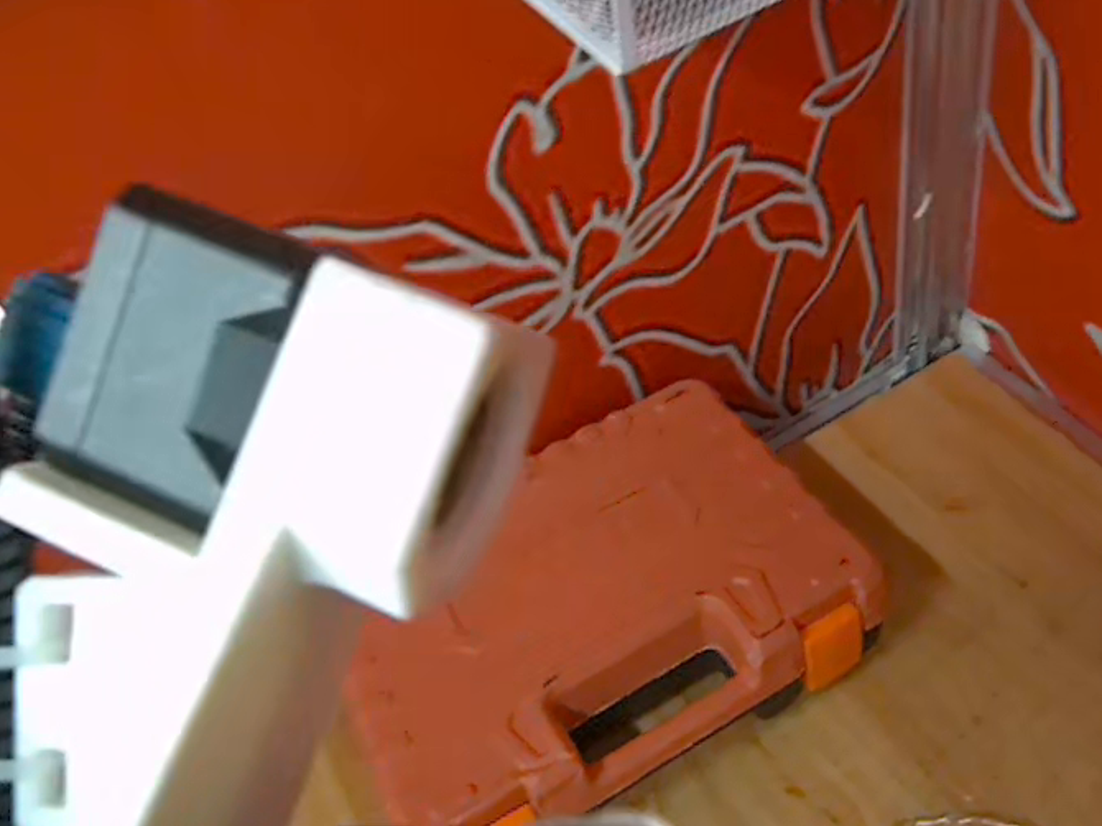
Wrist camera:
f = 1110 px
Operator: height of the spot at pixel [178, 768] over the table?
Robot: Its height is 42.0 centimeters.
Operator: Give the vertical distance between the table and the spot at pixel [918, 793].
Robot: It's 0.0 centimeters up.
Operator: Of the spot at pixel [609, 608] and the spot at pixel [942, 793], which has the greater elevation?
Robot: It's the spot at pixel [609, 608].
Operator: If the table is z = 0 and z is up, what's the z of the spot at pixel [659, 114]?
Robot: It's 21.5 centimeters up.
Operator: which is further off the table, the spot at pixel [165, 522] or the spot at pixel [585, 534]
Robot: The spot at pixel [165, 522] is higher.
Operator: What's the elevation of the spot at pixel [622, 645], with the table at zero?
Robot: Its height is 5.5 centimeters.
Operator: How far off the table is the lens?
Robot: It's 51.1 centimeters up.
